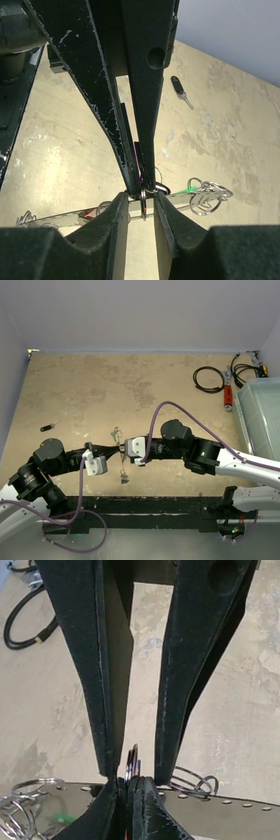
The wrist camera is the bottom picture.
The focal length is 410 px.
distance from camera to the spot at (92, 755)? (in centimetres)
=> 49.0 cm, roughly.
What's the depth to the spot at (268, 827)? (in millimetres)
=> About 179 mm.
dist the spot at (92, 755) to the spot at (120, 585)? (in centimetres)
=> About 38.2 cm apart.
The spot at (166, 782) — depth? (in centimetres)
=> Somewhere near 13.9 cm.
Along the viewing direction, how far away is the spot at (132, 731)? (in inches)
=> I'd estimate 18.7 in.
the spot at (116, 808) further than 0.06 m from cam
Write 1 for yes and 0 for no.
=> 1
